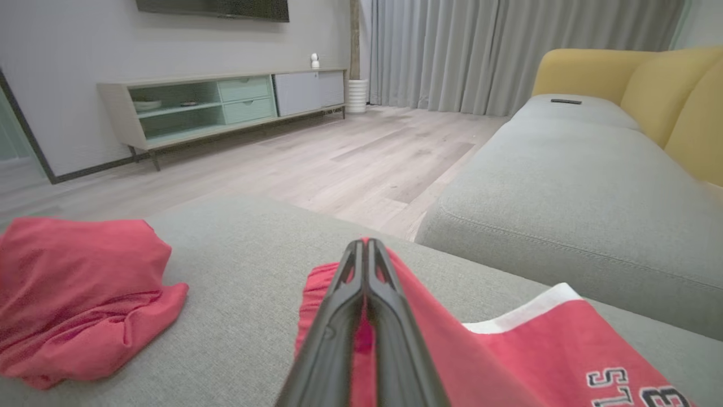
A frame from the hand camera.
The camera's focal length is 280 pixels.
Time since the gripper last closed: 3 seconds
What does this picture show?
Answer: A gripper reaches toward red clothing on a grey upholstered surface in a living room with a sofa, a low TV cabinet and curtains.
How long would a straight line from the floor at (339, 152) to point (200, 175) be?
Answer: 91 cm
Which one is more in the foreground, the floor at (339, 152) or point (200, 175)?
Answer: point (200, 175)
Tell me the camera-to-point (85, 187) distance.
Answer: 150 cm
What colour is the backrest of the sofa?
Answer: The sofa's backrest is yellow.
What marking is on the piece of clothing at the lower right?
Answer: Printed letters or numbers
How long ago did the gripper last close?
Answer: The gripper last closed 3 seconds ago.
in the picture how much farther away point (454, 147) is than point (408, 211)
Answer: 86 cm
